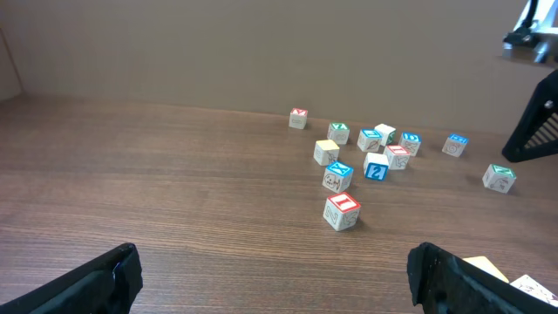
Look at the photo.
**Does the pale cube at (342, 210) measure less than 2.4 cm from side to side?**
No

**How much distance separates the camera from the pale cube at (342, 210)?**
Roughly 32.5 cm

